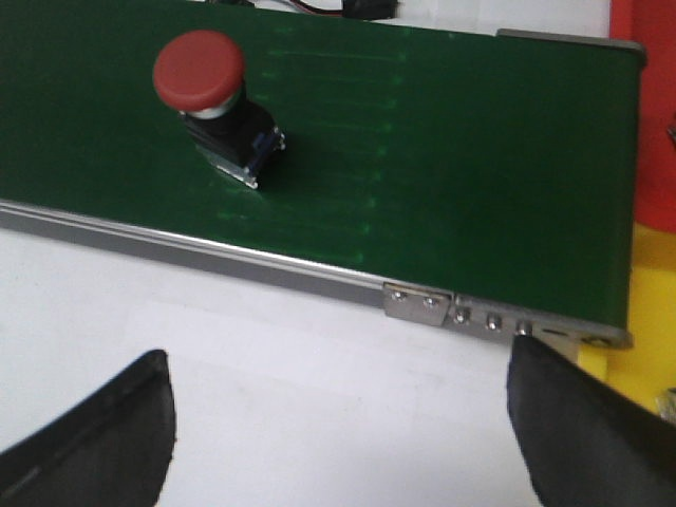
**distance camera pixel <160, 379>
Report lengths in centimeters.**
10.6 centimeters

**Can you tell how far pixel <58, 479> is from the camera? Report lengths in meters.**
0.072 meters

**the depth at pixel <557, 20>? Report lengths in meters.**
0.371 meters

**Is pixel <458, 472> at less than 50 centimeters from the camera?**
Yes

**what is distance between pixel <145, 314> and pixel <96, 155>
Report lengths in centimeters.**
10.3 centimeters

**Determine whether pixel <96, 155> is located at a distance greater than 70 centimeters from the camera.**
No

